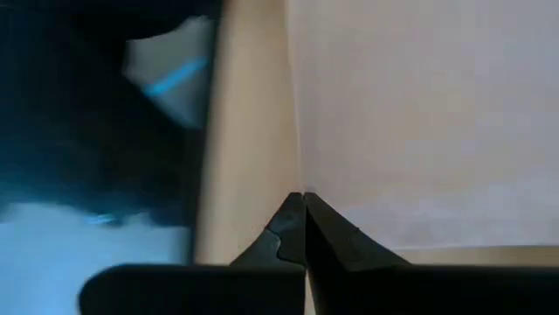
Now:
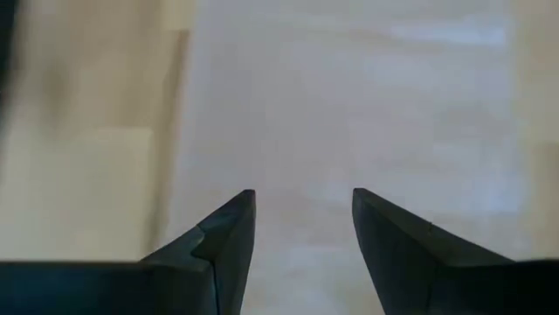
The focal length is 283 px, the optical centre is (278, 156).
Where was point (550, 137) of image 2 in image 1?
out of view
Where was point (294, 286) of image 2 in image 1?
[524, 130]
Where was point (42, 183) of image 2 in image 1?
[276, 47]
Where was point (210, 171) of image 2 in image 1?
[426, 27]
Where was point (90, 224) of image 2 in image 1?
[317, 77]
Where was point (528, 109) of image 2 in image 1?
out of view
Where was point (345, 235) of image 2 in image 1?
out of view
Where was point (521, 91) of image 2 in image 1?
out of view
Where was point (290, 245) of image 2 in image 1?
[517, 91]
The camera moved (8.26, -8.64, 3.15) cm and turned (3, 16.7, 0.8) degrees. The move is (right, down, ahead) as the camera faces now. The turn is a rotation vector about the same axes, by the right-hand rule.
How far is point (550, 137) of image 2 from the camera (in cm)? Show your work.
Match in image 1: out of view, so can't triangulate
Depth by eye ≈ 20.2 cm
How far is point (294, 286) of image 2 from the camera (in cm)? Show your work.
Match in image 1: (524, 130)
Lens distortion: small
Corrected for the turn = (524, 130) rotated by (-3, -16.7, -0.8) degrees = (405, 146)
Shift in y = 146 - 286 = -140 px
Pixels from centre = 146 - 156 = -10 px
Depth = (focal length · move down - pixels from centre · move ahead) / shift = (283 · (-8.64) - (-10) · 3.15) / (-140) = (-2445.12 - (-31.5)) / (-140) = -2413.62 / (-140) = 17.2 cm
